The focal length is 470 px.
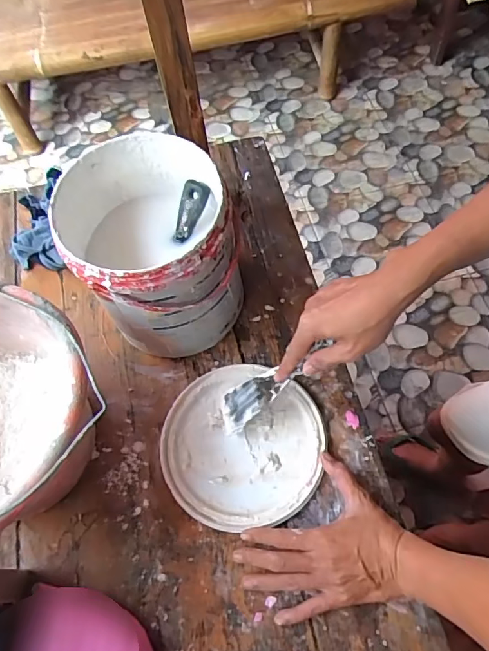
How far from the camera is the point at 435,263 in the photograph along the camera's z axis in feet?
1.22

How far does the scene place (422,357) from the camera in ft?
4.33

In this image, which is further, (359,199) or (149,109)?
(149,109)

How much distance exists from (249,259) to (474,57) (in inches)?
73.45

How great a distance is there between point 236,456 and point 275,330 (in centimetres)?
16.0

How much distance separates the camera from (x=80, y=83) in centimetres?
195.3

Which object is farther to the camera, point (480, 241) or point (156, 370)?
point (156, 370)

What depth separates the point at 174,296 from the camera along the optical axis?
0.46 meters

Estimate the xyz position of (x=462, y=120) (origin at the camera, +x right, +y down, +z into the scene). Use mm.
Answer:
(826, -778, 1772)

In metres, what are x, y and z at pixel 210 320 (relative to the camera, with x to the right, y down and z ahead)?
(-0.038, -0.006, 0.532)

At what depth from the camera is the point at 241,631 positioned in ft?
1.47

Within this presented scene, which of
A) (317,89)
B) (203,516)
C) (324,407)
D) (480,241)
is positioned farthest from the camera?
(317,89)

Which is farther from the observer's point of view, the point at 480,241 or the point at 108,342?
the point at 108,342

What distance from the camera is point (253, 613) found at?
45.3 cm

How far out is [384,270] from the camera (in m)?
0.40

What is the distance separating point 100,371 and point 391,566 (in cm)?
38.3

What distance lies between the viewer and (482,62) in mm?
1905

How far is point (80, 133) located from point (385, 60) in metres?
1.29

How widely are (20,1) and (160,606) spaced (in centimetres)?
211.3

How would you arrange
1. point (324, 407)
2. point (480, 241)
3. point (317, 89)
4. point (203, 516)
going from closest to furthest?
1. point (480, 241)
2. point (203, 516)
3. point (324, 407)
4. point (317, 89)

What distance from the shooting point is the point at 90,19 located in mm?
1686

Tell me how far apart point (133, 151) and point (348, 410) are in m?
0.37

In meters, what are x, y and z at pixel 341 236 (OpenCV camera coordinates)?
(0.318, -0.293, 1.544)
